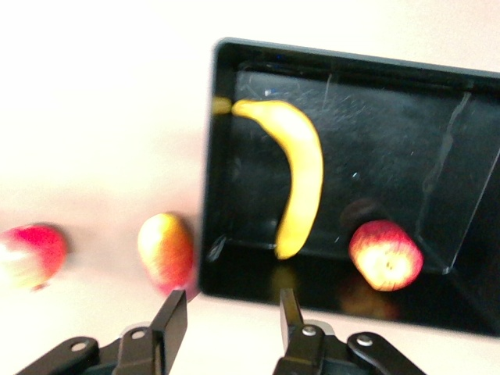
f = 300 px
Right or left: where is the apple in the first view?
Right
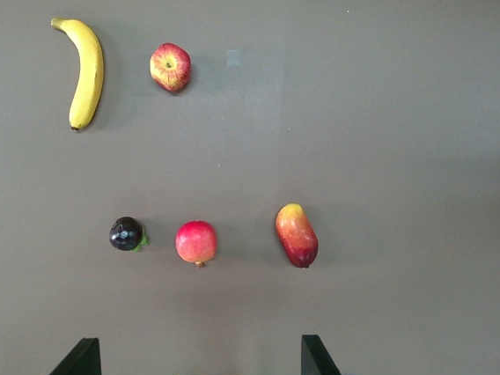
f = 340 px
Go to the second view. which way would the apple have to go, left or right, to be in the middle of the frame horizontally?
Right
